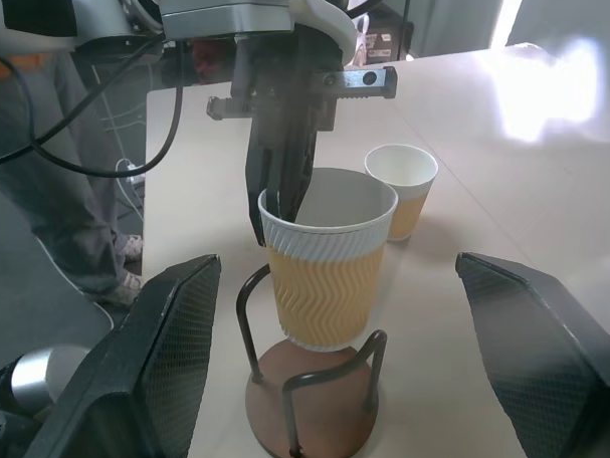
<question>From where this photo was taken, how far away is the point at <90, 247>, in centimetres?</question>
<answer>About 109.5 centimetres.</answer>
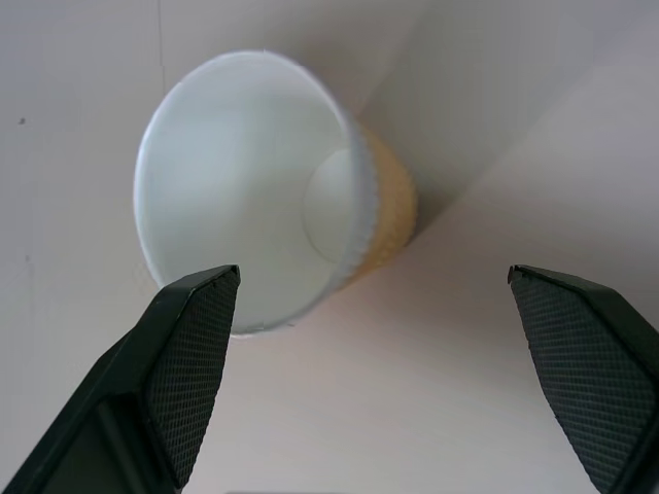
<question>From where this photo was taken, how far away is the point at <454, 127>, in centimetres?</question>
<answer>About 16.5 centimetres.</answer>
